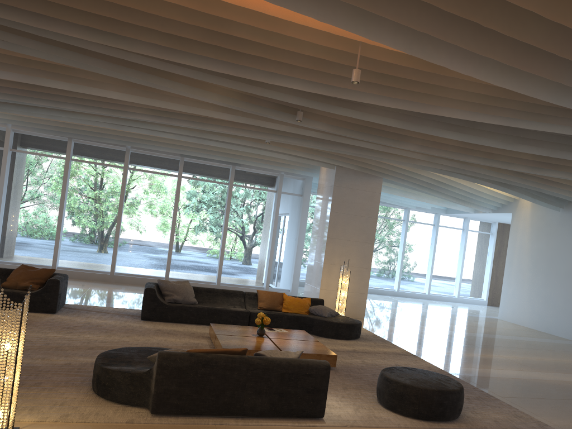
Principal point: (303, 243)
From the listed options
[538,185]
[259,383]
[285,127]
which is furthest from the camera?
[538,185]

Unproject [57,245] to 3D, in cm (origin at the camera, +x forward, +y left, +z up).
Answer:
(1242, 615, -6)

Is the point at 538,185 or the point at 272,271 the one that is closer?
the point at 538,185

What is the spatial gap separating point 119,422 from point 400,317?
10076 millimetres

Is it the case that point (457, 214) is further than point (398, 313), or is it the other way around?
point (457, 214)

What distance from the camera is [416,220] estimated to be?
19.8 m

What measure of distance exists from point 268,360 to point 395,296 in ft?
49.1

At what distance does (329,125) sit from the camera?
775 centimetres

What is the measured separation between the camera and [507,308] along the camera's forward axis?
15874 mm

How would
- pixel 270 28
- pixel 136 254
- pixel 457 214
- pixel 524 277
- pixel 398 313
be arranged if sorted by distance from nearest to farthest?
1. pixel 270 28
2. pixel 136 254
3. pixel 398 313
4. pixel 524 277
5. pixel 457 214

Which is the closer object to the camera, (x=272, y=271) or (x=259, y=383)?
(x=259, y=383)

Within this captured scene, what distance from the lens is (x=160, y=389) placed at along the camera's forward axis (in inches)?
175

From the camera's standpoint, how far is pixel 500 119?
20.2 ft

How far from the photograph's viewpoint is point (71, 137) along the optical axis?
12.4 meters

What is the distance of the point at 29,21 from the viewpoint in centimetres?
485

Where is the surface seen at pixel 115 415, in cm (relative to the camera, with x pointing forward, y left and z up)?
(436, 165, -152)

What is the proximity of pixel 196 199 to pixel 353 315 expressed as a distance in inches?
208

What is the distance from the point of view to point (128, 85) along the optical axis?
24.1 ft

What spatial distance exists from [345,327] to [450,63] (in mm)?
5608

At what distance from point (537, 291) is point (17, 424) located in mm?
14213

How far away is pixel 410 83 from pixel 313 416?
388 centimetres

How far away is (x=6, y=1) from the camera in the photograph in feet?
15.2

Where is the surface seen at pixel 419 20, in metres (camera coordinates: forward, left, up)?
(4.04, -0.95, 1.82)
